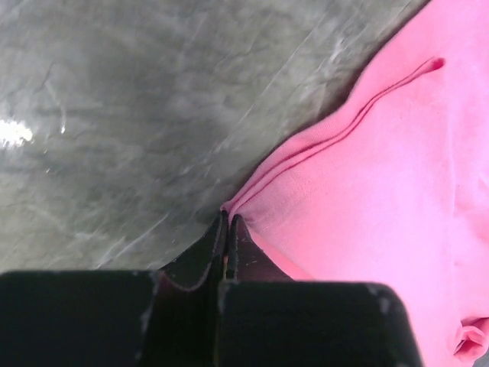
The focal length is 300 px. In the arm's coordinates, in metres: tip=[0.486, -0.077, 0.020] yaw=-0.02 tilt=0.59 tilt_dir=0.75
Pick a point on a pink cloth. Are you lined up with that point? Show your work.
Pink cloth: pixel (374, 195)
Where the gripper would land: (228, 216)
Error right in the image ≈ 0.091 m
Error up in the image ≈ -0.003 m
Image right, in the arm's axes = (cos(yaw), sin(yaw)) = (cos(-0.02), sin(-0.02)) = (1.000, -0.020)
Image up, in the arm's axes = (-sin(yaw), cos(yaw)) = (0.020, 1.000)
Move = error right × image right + error up × image up = 0.091 × (1.000, -0.020) + (-0.003) × (0.020, 1.000) = (0.091, -0.005) m
Goal = tip + move = (0.486, -0.077) + (0.091, -0.005) = (0.577, -0.082) m
Length of the move = √(0.091² + (-0.005)²) = 0.091 m
Lined up (within 0.02 m)? 0.091 ≥ 0.02, so no
